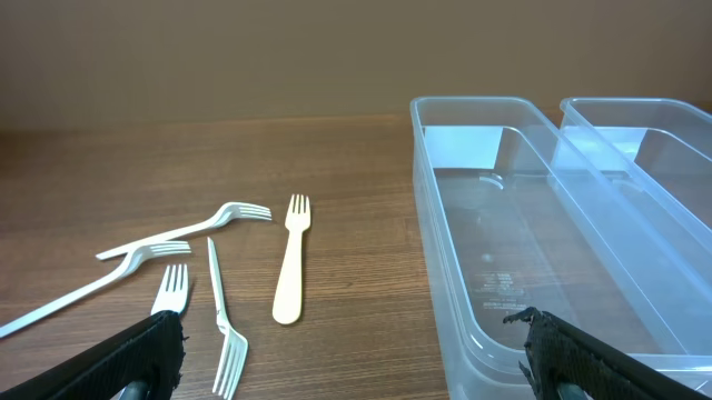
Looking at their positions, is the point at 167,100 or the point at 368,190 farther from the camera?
the point at 167,100

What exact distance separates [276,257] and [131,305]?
0.413 feet

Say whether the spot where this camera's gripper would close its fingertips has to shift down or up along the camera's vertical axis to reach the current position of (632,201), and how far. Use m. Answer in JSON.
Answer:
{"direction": "up", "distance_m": 0.033}

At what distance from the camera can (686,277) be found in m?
0.251

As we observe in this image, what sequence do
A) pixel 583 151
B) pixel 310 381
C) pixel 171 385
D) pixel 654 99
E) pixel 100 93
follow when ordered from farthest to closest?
pixel 100 93, pixel 654 99, pixel 583 151, pixel 310 381, pixel 171 385

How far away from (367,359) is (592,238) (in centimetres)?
24.7

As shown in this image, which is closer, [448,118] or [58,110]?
[448,118]

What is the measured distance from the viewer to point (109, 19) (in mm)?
509

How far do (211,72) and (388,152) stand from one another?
308 millimetres

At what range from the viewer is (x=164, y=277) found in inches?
12.86

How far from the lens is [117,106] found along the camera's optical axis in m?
0.585

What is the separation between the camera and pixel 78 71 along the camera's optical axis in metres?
0.550

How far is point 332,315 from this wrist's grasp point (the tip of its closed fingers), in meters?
0.207

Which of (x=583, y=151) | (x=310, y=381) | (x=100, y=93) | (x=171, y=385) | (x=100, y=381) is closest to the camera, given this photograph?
(x=100, y=381)

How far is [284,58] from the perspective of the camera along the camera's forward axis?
55.5cm

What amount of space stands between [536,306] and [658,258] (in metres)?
0.093

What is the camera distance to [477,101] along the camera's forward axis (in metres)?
0.396

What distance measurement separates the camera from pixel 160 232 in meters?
0.378

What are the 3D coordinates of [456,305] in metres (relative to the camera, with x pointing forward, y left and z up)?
(0.188, -0.052, -0.054)

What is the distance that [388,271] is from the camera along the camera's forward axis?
12.96 inches

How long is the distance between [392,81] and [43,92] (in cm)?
55.4

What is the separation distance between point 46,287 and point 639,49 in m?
0.842

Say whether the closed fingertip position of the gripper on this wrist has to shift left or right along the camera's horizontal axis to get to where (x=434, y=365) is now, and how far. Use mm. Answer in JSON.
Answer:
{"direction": "right", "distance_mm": 56}

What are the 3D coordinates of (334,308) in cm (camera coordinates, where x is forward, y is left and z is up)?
(29.8, 1.9, -8.9)

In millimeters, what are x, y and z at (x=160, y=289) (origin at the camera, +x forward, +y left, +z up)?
(314, 172, -78)

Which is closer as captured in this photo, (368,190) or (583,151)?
(583,151)

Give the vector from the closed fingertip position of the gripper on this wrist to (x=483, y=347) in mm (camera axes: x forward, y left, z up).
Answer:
(69, -59, -33)
